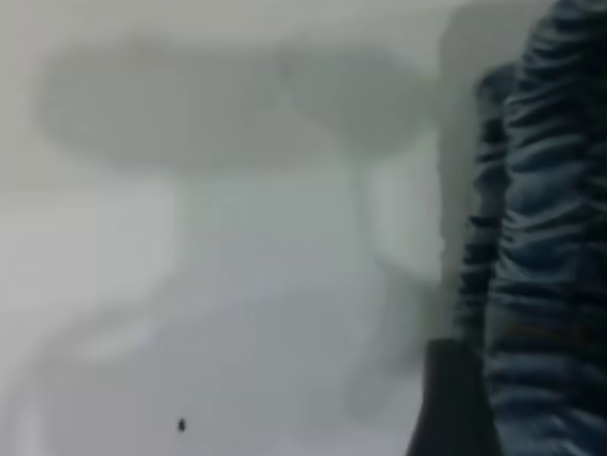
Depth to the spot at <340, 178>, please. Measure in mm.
183 mm.
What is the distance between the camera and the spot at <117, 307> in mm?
177 mm.
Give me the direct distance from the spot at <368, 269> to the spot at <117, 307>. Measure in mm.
59 mm.
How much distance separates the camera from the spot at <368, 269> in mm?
181 mm.
